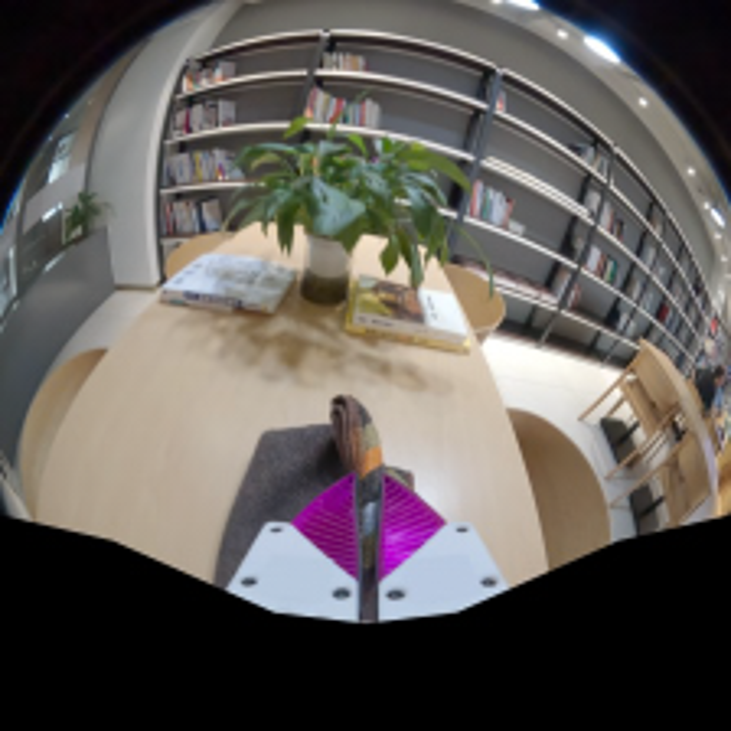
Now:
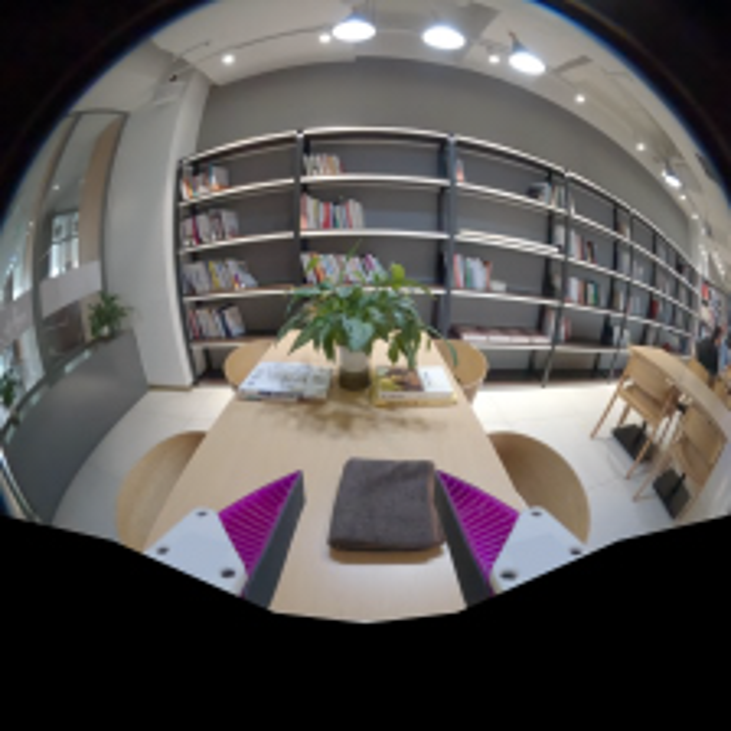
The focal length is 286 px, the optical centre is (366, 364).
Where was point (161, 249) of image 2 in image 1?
[147, 141]
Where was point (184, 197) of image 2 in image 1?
[183, 90]
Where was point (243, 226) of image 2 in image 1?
[239, 117]
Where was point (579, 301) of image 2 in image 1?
[595, 273]
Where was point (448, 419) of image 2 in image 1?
[455, 375]
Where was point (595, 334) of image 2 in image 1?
[601, 311]
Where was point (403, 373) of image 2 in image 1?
[397, 292]
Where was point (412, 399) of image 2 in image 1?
[406, 333]
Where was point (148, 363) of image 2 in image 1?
[117, 262]
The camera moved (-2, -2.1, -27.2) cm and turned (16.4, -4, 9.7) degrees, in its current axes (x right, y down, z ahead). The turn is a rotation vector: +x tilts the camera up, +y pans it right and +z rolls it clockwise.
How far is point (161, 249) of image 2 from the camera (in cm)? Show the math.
Match in image 1: (147, 141)
Lens distortion: too large to triangulate
Depth by eye: about 172.1 cm
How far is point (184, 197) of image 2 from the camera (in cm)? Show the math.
Match in image 1: (183, 90)
Lens distortion: too large to triangulate
Depth by eye: about 166.3 cm
